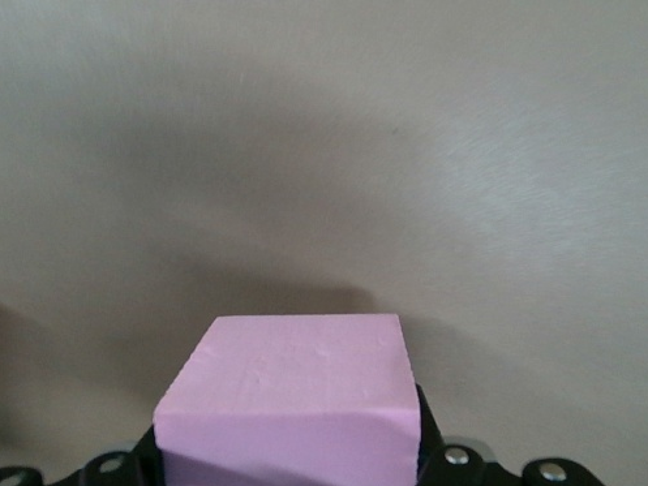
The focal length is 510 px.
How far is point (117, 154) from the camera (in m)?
0.194
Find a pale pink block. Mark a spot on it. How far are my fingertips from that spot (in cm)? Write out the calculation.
Where the fingertips would meet: pixel (301, 404), depth ≈ 16.4 cm
Pale pink block: pixel (288, 420), depth ≈ 10.8 cm
Forward = object depth - fingertip depth = 10.8 - 16.4 = -5.6 cm
Right of the fingertips ≈ 0.1 cm
Down from the fingertips ≈ -1.7 cm
Distance = sqrt(forward^2 + right^2 + down^2) = sqrt((-5.6)^2 + 0.1^2 + (-1.7)^2) = 5.9 cm
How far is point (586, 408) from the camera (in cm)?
19.5
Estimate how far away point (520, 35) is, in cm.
17.9
